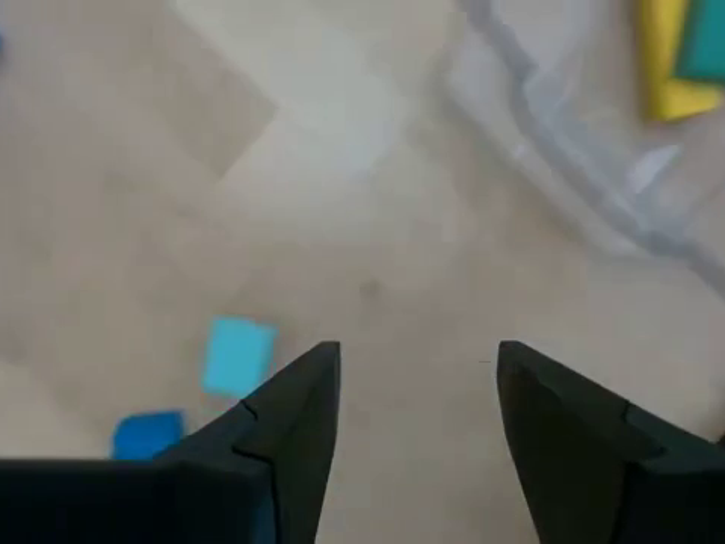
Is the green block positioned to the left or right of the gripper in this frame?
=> right
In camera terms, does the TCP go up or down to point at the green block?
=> up
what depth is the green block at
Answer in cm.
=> 21.5
